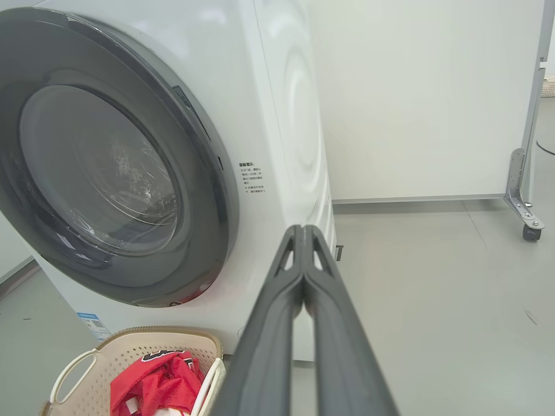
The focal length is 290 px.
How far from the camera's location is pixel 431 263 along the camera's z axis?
76.3cm

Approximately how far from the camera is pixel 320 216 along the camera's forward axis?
63.5cm

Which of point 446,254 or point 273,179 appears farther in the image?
point 446,254

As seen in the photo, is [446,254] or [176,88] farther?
[446,254]

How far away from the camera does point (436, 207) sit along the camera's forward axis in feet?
3.34

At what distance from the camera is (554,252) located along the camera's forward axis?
26.94 inches

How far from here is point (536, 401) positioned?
40.7 cm

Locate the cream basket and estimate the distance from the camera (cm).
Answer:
[95, 381], 54.0 cm

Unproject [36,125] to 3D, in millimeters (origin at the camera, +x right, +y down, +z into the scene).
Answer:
(-368, -127, 447)

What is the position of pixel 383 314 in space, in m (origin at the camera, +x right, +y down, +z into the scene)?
(0.251, 0.255, 0.648)

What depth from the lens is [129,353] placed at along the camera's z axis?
0.59 m

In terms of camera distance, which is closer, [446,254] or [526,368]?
[526,368]

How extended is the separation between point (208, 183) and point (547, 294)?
0.76m

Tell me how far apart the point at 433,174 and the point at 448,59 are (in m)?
0.32

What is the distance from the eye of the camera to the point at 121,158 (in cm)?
47.6

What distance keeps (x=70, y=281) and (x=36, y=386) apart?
32.2 cm

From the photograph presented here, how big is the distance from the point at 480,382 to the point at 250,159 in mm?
557

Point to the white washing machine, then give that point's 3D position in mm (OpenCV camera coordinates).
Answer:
(280,116), at (4, -126, 401)

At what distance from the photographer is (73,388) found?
50.2 cm
